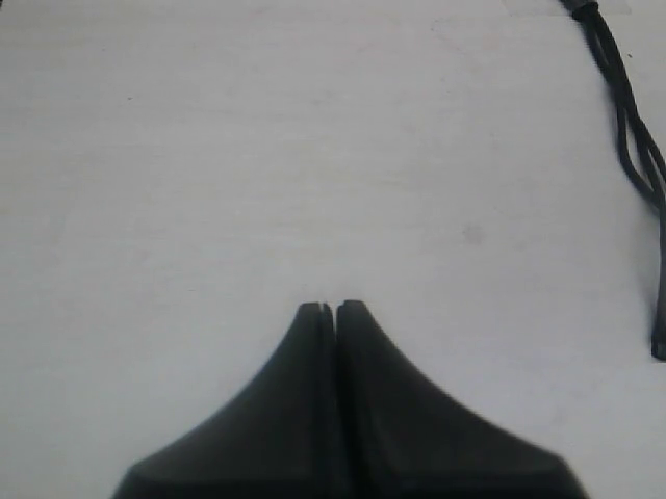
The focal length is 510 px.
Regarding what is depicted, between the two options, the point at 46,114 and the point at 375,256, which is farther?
the point at 46,114

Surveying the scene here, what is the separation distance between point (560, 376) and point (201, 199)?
285 millimetres

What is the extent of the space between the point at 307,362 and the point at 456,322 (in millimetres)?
291

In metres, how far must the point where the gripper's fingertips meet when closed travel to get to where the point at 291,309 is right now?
0.238

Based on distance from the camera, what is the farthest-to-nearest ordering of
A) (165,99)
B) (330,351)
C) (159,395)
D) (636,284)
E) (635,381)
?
(165,99)
(636,284)
(635,381)
(159,395)
(330,351)

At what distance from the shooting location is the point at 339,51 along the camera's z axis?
19.09 inches

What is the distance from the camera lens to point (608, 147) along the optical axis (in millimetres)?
453

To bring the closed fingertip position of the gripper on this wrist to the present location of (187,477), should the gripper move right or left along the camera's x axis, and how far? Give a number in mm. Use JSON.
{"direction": "left", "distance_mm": 16}

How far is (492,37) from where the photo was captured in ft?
1.680

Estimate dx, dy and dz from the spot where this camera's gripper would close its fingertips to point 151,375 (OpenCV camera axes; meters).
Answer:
(-0.115, 0.062, 0.205)

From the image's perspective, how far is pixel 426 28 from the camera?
51.1cm

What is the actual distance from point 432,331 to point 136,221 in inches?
8.94

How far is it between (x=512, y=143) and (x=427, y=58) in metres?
0.119

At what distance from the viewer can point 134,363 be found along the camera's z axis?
12.90 inches

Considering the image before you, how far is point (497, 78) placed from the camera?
48.4 cm

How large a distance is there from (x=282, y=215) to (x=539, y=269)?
0.198 meters

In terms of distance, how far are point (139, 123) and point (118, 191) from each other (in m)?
0.068

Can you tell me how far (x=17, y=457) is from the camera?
0.295 meters

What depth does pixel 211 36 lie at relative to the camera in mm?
480

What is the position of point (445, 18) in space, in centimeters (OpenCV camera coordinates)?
(11.6, -21.1, 52.2)

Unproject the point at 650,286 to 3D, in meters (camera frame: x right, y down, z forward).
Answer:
(0.239, 0.045, 0.387)

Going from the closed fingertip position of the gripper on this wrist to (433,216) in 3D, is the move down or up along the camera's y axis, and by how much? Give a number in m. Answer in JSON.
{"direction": "up", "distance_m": 0.039}

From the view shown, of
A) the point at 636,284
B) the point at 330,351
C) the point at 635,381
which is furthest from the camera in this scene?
the point at 636,284

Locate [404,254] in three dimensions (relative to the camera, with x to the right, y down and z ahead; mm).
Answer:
(55, 21, 384)

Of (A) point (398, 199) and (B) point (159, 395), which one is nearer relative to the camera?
(B) point (159, 395)

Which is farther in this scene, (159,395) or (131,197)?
(131,197)

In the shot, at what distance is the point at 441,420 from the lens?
0.222 ft
